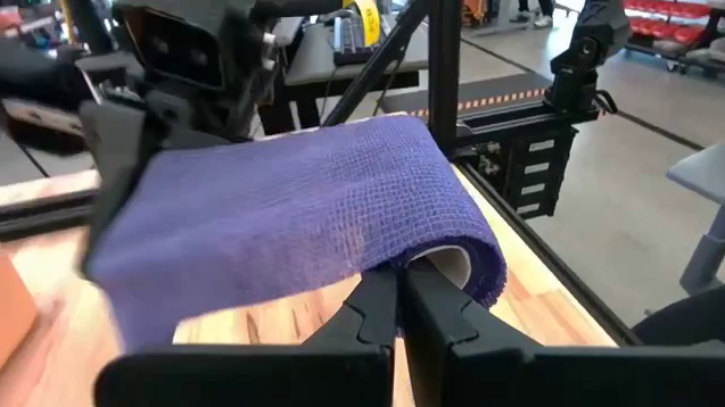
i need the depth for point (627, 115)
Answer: From where the picture was taken, point (627, 115) is about 2365 mm away.
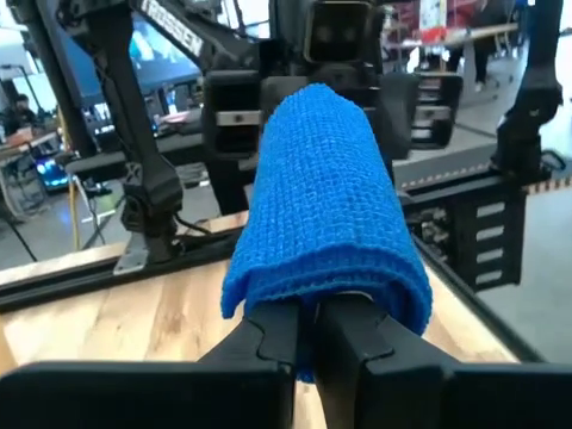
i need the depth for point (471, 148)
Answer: From where the picture was taken, point (471, 148) is about 3186 mm away.
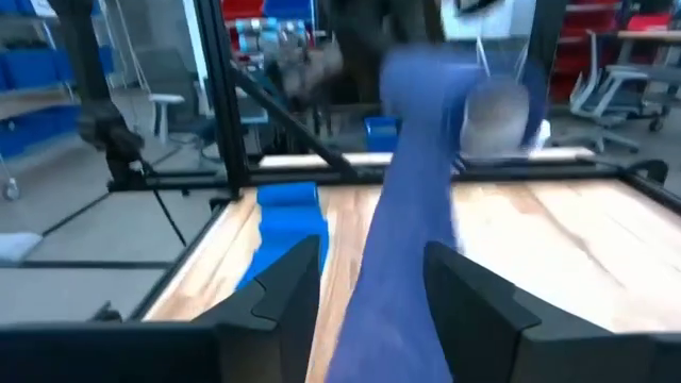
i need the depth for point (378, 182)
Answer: From where the picture was taken, point (378, 182) is about 666 mm away.
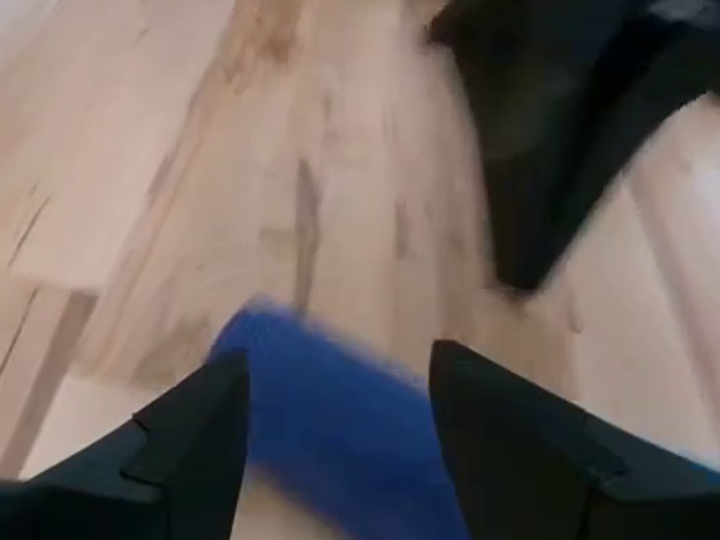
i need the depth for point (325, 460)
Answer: From where the picture was taken, point (325, 460) is about 146 mm away.
